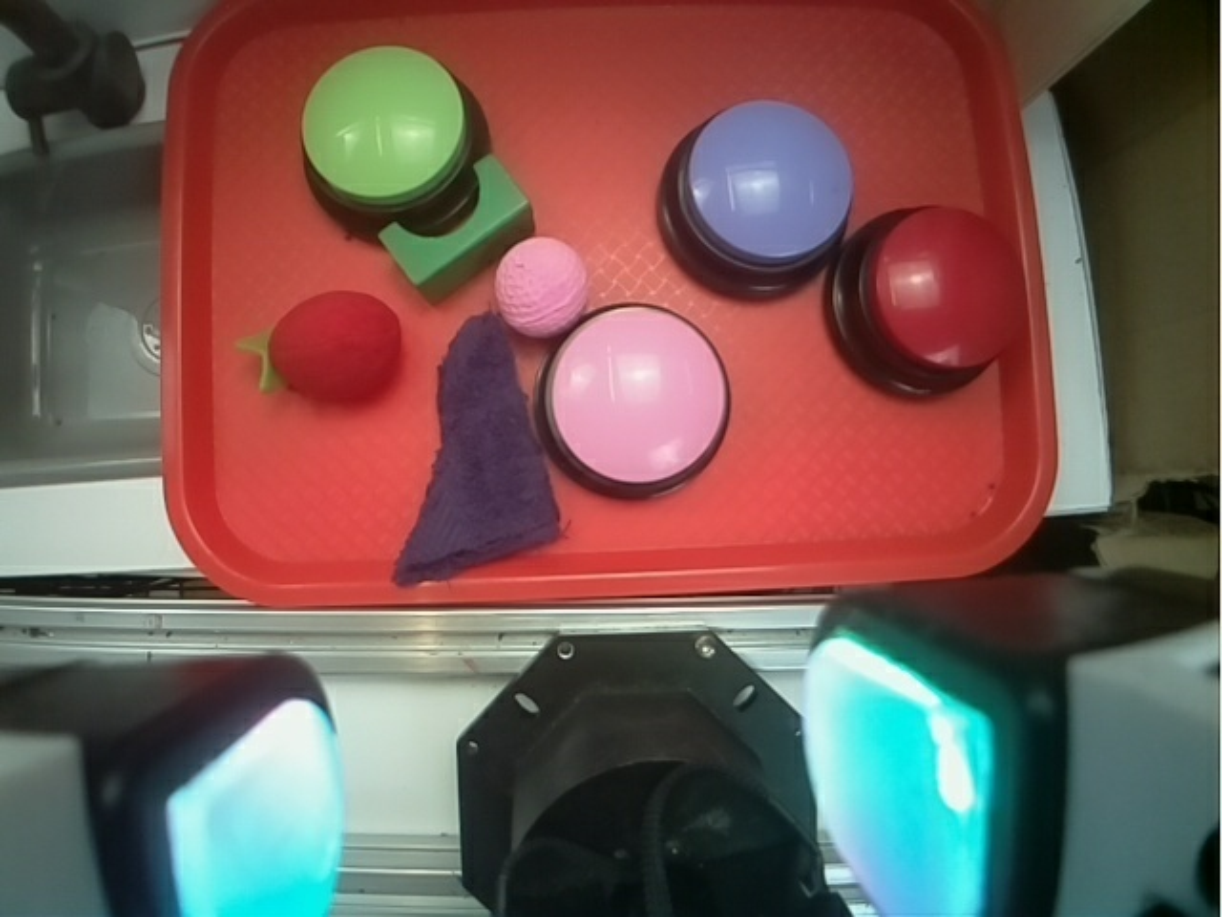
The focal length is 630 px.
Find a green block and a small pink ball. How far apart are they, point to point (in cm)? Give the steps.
Green block: at (459, 234), depth ≈ 25.9 cm
Small pink ball: at (539, 287), depth ≈ 25.6 cm
Difference in the image plane ≈ 4.1 cm
Depth difference = 25.9 − 25.6 = 0.3 cm
Total distance = √(difference in the image plane² + depth difference²) = √(4.1² + 0.3²) = 4.1 cm
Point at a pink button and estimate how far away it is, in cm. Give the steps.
Position in the image: (632, 398)
Edge pixels: (565, 471), (701, 335)
Span in pixels = √((701 − 565)² + (471 − 335)²) = 192 px
Actual span ≈ 8.0 cm
Depth = focal length × actual span ÷ span in pixels = 630 × 8.0 ÷ 192 = 26.2 cm
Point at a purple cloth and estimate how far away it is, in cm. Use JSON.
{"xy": [478, 459], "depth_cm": 27.6}
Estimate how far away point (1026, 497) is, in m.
0.279
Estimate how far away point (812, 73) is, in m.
0.293
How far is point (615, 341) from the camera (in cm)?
25.7
